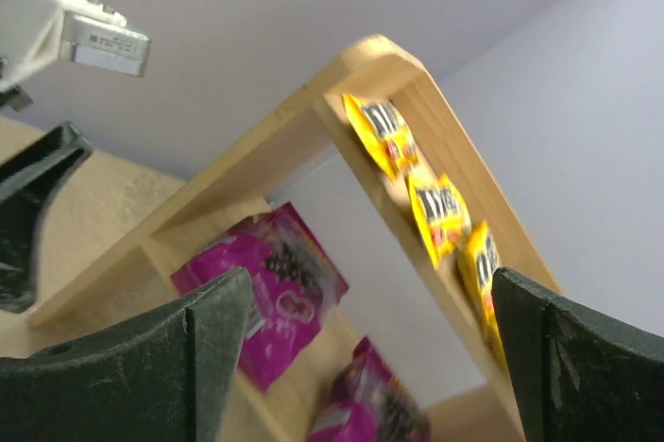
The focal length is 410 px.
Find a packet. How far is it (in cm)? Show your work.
Position in the image: (381, 127)
Endpoints: (360, 98), (408, 169)
Size in the image = sqrt((408 - 360)^2 + (169 - 98)^2) = 86 px
Physical size ≈ 5.9 cm
Distance from the camera = focal length * physical size / size in the image = 410 * 5.9 / 86 = 28.1 cm
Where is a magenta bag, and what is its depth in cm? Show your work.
Position in the image: (269, 245)
Endpoints: (224, 234), (310, 342)
Size in the image = sqrt((310 - 224)^2 + (342 - 234)^2) = 138 px
Physical size ≈ 12.6 cm
Distance from the camera = focal length * physical size / size in the image = 410 * 12.6 / 138 = 37.4 cm
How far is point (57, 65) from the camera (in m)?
0.53
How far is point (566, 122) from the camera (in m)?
0.71
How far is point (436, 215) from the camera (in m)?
0.29
